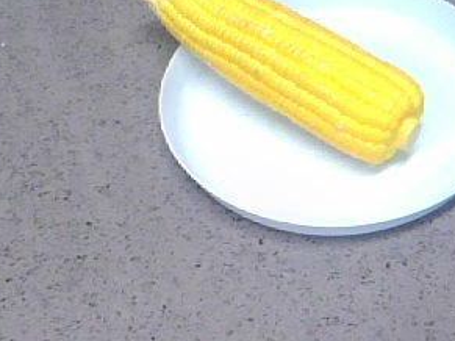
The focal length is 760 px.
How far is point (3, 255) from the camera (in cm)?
38.4
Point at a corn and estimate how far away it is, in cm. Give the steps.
Location: (341, 93)
Edge pixels: (248, 93), (294, 11)
Span in pixels = √((294 − 248)² + (93 − 11)²) = 94 px
Physical span ≈ 4.6 cm
Distance = focal length × physical span / span in pixels = 760 × 4.6 / 94 = 37.2 cm
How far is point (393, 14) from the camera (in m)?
0.444
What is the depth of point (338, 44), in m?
0.375
